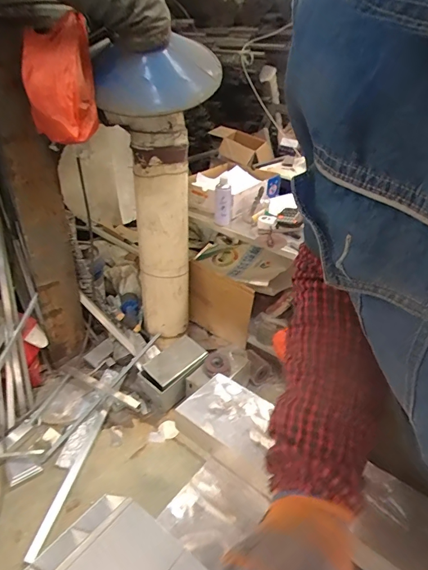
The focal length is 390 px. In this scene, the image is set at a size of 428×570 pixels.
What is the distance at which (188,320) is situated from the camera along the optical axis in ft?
5.737

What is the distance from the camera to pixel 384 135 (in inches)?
9.06

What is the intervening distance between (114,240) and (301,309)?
6.679ft

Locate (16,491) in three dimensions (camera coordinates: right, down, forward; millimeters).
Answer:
(-609, 638, 1219)

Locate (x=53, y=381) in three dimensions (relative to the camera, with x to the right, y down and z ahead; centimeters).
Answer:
(-64.4, 38.7, 158.2)

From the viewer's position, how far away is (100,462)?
4.364ft

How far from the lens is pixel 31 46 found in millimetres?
1029

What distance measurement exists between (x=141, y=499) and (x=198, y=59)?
1.384m

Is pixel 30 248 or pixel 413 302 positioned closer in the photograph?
pixel 413 302

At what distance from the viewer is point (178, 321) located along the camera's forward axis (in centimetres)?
169.4

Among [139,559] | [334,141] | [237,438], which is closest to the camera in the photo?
[334,141]

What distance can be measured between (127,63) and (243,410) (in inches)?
38.72

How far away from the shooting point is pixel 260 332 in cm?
170.7

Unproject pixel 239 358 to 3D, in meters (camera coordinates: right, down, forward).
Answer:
(0.100, 0.287, 1.529)

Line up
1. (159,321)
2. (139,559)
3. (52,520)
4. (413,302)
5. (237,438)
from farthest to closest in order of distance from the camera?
(159,321) → (52,520) → (237,438) → (139,559) → (413,302)

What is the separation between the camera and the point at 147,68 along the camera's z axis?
112.9 centimetres

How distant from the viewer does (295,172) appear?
2028 millimetres

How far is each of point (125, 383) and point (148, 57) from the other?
1.157 metres

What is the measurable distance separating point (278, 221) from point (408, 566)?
1.283m

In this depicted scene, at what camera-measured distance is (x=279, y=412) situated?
38.3 cm

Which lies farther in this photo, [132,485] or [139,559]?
[132,485]

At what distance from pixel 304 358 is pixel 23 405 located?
1.462 metres

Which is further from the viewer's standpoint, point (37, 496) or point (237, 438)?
point (37, 496)
